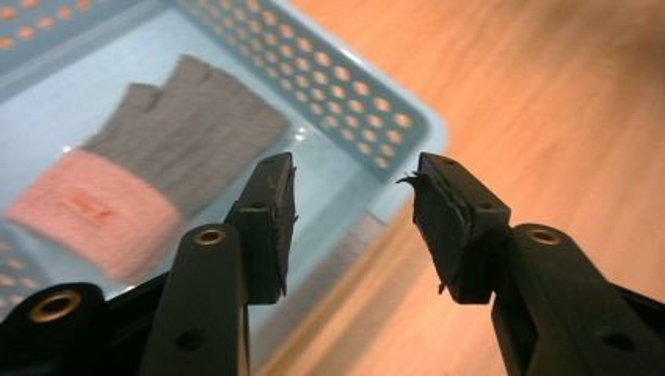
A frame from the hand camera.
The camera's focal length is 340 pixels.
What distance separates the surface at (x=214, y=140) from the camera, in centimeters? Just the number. 24.3
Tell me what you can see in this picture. My open black gripper is over the edge of a light blue plastic basket on a wooden surface, with a grey and pink knitted item lying inside the basket.
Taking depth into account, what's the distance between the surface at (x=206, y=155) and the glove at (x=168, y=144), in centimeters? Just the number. 2.7
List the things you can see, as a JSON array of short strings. ["light blue plastic basket", "grey and pink knitted glove", "wooden surface", "black gripper fingers"]
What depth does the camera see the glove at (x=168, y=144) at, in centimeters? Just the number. 23.6
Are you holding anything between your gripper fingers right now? No, my gripper fingers are open and empty.
